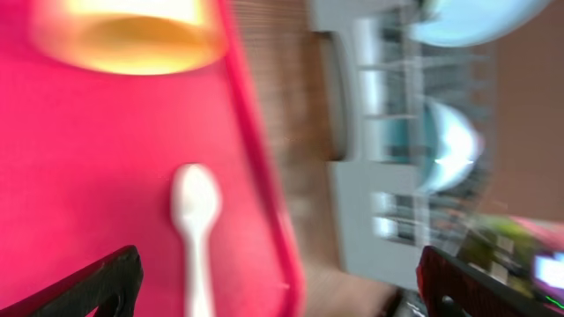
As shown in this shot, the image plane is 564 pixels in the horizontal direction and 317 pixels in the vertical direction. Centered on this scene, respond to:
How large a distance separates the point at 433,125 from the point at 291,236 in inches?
7.38

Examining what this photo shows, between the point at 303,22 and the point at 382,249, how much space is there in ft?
0.91

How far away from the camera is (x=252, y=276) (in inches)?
10.33

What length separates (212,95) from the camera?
0.23m

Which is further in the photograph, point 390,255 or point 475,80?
point 475,80

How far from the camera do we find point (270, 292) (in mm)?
280

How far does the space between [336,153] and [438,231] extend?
208mm

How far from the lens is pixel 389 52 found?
291 mm

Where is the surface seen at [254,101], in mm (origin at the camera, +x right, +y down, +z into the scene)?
(-26, -52, 260)

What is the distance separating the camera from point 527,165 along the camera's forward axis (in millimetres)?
650

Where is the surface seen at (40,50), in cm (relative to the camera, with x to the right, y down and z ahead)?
(-12.7, -5.7, 14.9)

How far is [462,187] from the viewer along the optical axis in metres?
0.52

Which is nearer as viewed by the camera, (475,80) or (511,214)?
(475,80)

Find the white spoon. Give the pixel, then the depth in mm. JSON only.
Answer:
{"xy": [196, 219], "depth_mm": 207}

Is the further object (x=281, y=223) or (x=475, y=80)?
(x=475, y=80)

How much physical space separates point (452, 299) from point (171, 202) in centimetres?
17.8

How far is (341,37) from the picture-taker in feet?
1.02

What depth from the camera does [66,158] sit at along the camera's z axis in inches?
6.23
